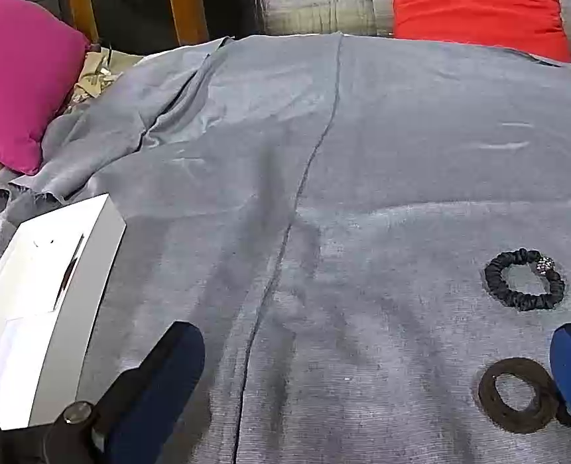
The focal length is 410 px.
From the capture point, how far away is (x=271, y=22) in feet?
3.468

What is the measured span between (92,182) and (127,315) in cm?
30.6

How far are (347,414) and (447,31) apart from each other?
2.596ft

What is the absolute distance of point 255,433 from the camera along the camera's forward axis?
212mm

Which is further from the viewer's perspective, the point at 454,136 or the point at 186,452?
the point at 454,136

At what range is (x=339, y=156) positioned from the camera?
452mm

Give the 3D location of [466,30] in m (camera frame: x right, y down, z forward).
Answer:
(0.361, -0.424, 0.711)

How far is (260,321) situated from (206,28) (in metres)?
0.891

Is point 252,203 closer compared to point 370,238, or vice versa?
point 370,238

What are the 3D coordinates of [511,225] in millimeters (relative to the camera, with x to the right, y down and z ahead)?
(182, -4, 294)

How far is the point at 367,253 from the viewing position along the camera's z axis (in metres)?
0.319

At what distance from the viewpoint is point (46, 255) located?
0.377m

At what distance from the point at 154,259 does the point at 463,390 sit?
27.3 centimetres

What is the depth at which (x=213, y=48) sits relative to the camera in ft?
2.324

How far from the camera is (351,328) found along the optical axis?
0.853 feet

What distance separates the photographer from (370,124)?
0.512 metres

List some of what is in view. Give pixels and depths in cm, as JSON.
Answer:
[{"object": "white box", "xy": [37, 318], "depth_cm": 30.2}]

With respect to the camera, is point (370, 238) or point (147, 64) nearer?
point (370, 238)
